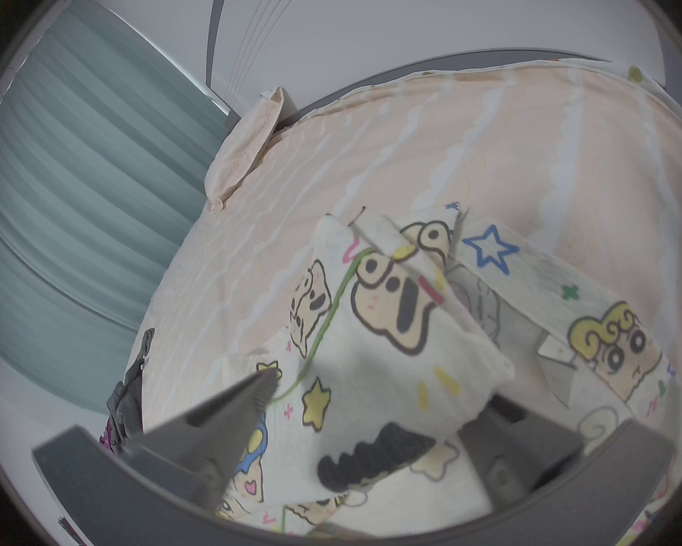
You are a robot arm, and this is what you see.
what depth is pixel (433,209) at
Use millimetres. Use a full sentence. In this image, the depth of pixel (433,209) is roughly 111 mm.
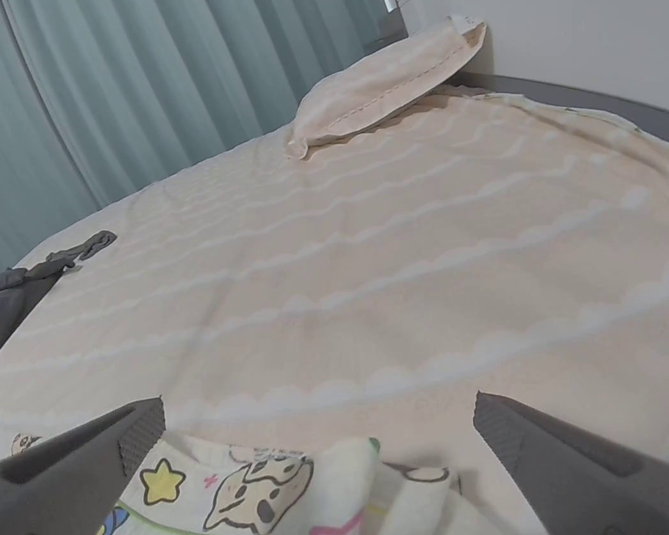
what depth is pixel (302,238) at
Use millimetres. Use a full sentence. In this image, the depth of pixel (302,238) is roughly 318 mm.
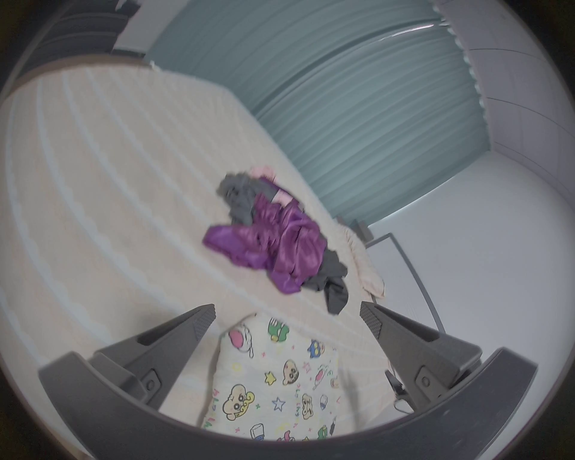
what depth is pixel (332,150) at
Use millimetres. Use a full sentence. In this image, the depth of pixel (332,150) is roughly 1350 mm.
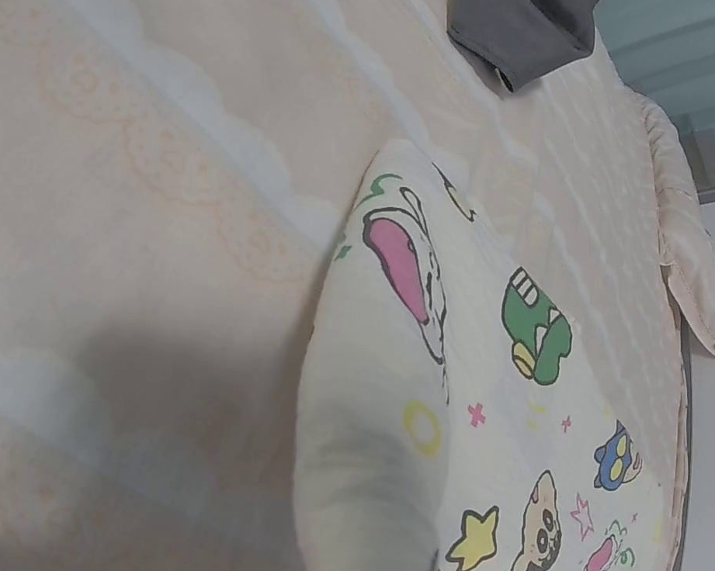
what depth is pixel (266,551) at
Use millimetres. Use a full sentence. In this image, the depth of pixel (266,551) is roughly 84 mm.
